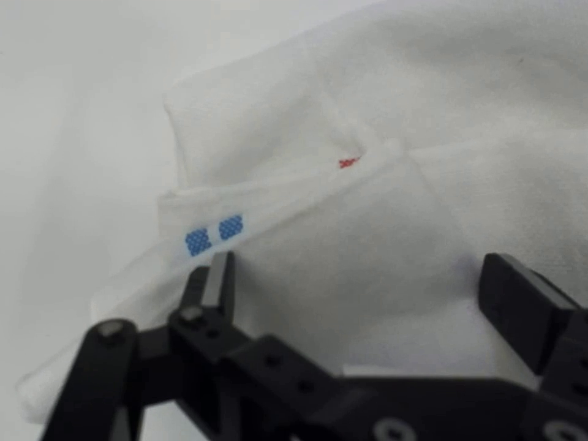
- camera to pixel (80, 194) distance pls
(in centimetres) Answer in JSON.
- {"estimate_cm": 23.1}
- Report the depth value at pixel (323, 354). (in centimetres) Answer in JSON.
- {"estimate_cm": 17.2}
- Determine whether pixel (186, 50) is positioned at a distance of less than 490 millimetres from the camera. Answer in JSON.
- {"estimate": true}
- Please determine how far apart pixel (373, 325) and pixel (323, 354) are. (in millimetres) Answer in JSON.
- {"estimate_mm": 22}
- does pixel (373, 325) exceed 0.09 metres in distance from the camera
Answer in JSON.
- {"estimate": true}
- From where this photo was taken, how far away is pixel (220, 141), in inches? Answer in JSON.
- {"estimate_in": 7.3}
